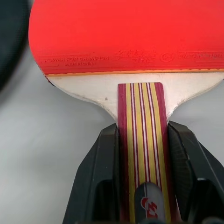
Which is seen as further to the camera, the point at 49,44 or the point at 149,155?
the point at 49,44

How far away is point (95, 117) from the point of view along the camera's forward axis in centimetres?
12.4

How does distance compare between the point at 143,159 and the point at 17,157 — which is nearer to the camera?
the point at 143,159

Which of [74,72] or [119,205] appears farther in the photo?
[74,72]

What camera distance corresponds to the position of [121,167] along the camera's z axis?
77 millimetres

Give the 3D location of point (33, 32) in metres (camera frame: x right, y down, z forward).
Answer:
(-0.047, -0.047, 0.113)

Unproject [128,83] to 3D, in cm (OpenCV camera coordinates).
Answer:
(0.9, -1.6, 10.1)

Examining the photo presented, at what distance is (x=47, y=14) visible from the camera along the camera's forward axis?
0.374 ft

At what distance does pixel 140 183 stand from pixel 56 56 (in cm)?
8.3

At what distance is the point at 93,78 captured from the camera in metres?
0.106

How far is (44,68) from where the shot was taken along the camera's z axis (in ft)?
0.359

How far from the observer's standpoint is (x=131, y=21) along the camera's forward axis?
11.0cm

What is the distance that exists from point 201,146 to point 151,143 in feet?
0.073

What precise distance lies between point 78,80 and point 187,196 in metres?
0.079

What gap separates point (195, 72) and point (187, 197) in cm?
7.0

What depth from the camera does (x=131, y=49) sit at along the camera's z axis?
0.106 metres

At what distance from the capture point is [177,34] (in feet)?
0.354
